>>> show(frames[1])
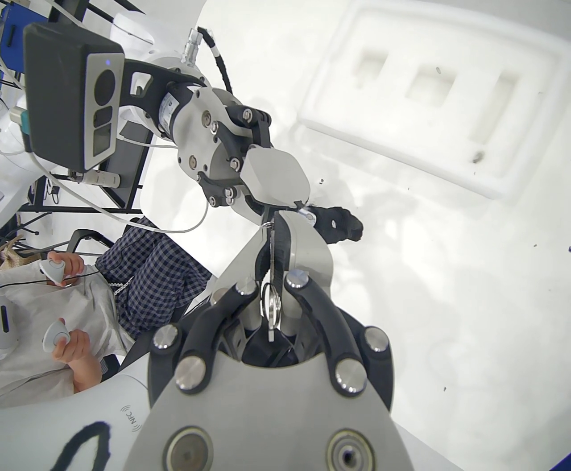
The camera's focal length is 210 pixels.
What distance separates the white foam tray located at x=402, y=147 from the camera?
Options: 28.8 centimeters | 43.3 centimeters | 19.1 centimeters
28.8 centimeters
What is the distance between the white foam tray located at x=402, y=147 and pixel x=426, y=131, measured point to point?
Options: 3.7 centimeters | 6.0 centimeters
3.7 centimeters
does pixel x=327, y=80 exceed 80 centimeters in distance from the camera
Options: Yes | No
No
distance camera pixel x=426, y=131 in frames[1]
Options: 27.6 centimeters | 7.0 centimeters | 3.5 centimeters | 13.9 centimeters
27.6 centimeters
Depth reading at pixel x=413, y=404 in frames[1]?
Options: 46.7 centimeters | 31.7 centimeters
31.7 centimeters
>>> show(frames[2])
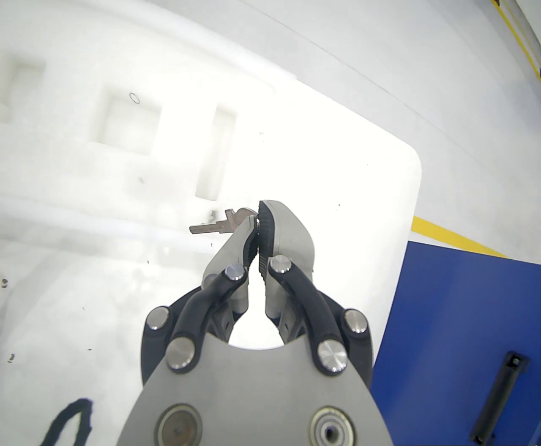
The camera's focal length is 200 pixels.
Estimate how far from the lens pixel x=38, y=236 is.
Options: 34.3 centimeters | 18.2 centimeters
18.2 centimeters
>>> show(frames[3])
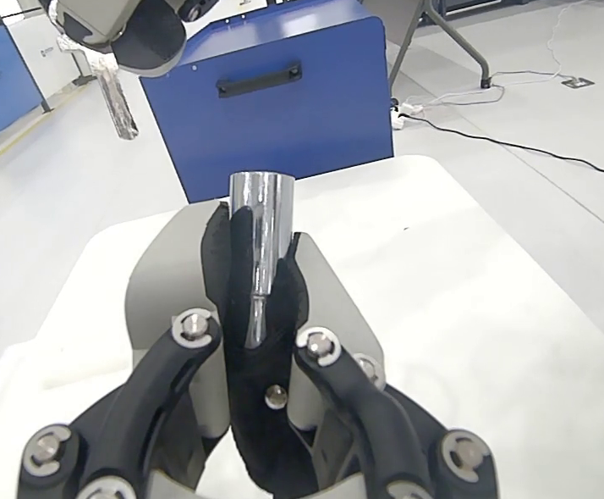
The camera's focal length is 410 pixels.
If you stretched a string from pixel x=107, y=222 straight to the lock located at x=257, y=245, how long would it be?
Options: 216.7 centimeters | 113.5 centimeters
216.7 centimeters
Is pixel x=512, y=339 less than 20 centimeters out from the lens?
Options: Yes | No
No
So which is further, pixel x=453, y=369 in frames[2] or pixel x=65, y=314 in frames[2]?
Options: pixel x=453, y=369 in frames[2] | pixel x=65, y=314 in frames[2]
pixel x=453, y=369 in frames[2]
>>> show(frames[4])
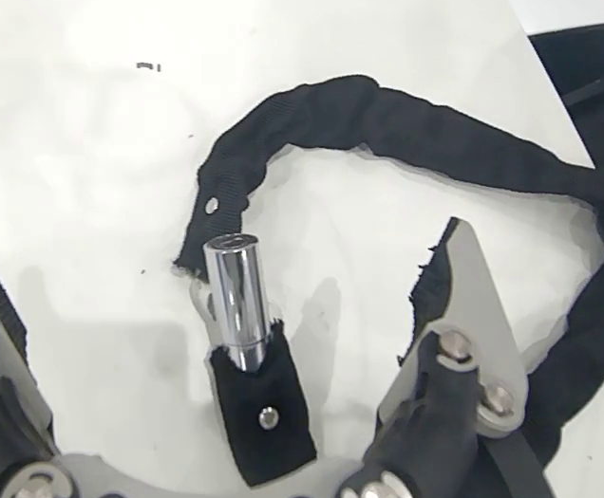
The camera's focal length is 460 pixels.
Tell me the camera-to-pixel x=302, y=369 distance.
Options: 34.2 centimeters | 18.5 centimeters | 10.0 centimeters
18.5 centimeters
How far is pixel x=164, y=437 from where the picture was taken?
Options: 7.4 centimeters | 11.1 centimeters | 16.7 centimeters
16.7 centimeters
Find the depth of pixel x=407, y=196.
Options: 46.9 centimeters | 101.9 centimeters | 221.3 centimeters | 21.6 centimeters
21.6 centimeters
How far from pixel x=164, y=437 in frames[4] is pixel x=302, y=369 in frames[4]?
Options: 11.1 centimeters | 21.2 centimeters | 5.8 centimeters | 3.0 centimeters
5.8 centimeters
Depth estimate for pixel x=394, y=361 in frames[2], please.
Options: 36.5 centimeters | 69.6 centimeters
36.5 centimeters
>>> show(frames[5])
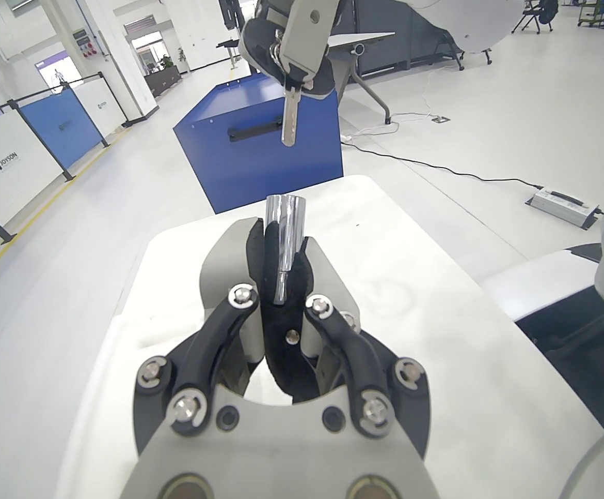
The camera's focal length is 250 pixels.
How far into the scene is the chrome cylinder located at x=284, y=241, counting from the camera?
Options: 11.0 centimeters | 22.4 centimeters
11.0 centimeters
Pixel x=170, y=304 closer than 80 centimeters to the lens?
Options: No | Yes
Yes
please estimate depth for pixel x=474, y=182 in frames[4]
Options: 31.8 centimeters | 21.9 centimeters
21.9 centimeters
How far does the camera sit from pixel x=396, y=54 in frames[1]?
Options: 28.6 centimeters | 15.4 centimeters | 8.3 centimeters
28.6 centimeters
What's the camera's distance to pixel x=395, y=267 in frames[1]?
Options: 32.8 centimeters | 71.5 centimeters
32.8 centimeters
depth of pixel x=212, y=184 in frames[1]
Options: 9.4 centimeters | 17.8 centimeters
17.8 centimeters
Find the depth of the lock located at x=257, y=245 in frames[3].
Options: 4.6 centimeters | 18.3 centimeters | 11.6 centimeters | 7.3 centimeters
11.6 centimeters
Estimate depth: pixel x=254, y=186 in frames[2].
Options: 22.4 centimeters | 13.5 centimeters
22.4 centimeters
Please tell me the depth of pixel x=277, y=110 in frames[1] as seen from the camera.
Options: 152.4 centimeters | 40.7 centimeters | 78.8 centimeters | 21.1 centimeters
40.7 centimeters
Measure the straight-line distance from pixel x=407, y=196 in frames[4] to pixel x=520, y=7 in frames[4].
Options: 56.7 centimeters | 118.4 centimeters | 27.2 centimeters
56.7 centimeters
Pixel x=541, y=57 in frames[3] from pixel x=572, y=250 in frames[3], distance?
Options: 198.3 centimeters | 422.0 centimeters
198.3 centimeters
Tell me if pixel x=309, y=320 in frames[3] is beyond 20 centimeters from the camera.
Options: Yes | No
No
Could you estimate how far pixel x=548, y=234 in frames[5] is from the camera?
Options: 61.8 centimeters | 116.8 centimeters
116.8 centimeters
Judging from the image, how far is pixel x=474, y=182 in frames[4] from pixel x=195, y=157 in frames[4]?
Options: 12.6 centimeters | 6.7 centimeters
12.6 centimeters
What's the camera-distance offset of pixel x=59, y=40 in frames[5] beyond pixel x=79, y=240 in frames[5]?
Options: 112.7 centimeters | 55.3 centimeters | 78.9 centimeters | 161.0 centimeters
161.0 centimeters
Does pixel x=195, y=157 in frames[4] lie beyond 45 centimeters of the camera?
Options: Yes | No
No
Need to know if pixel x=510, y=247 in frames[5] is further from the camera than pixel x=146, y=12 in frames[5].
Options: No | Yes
No
